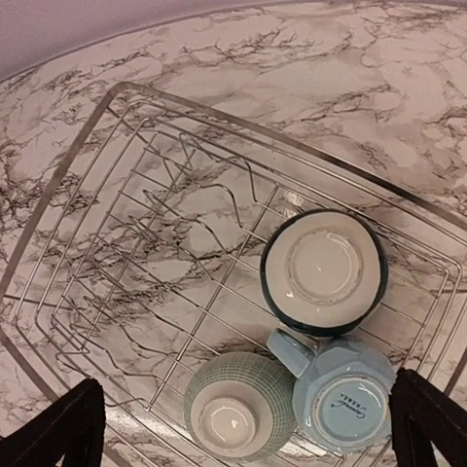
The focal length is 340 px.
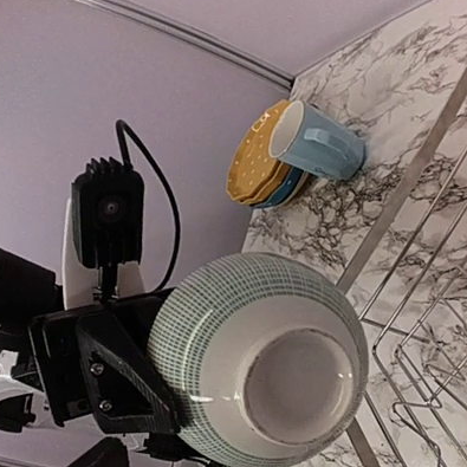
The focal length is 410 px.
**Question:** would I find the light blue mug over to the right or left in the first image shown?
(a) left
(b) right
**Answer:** (b) right

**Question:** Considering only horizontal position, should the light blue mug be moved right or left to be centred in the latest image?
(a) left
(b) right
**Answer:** (a) left

